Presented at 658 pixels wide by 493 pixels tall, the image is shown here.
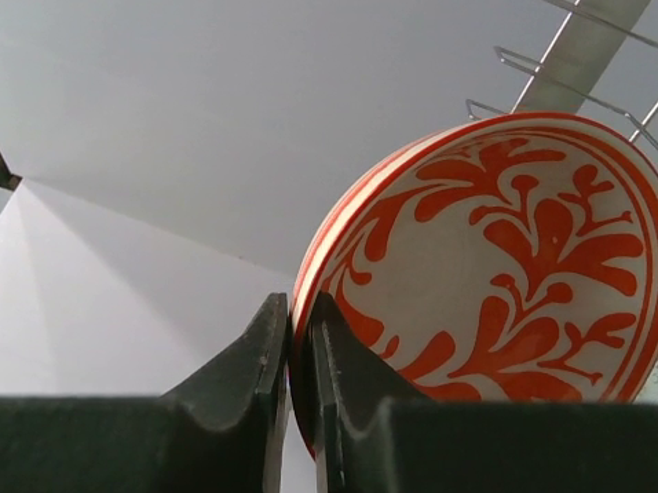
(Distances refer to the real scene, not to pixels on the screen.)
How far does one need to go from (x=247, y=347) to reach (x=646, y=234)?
124 millimetres

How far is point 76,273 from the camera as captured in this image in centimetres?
96.0

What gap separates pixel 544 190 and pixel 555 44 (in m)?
0.132

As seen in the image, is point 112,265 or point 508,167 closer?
point 508,167

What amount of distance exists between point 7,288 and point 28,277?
0.125 ft

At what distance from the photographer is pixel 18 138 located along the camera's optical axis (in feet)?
2.892

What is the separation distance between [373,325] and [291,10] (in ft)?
1.376

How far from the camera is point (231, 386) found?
0.269 ft

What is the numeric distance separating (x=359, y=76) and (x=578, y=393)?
1.412ft

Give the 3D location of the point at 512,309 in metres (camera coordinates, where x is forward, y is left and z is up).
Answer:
(0.175, -0.058, -0.020)

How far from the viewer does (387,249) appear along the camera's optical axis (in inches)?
6.21

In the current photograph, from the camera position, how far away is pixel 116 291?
95.9 centimetres

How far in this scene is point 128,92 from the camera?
68.4cm

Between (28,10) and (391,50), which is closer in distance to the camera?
(391,50)

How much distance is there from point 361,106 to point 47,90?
46.2cm

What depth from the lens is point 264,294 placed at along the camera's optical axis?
1.000 metres

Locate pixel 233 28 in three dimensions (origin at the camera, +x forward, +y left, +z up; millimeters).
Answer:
(542, 98, 223)

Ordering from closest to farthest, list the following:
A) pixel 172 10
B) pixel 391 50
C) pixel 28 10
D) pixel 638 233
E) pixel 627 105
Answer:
pixel 638 233 → pixel 627 105 → pixel 391 50 → pixel 172 10 → pixel 28 10

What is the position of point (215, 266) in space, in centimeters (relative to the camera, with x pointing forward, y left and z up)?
(100.4, 21.2, -3.7)

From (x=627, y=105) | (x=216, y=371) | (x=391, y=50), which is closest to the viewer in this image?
(x=216, y=371)

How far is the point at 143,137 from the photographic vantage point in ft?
2.500

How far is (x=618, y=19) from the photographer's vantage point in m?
0.244
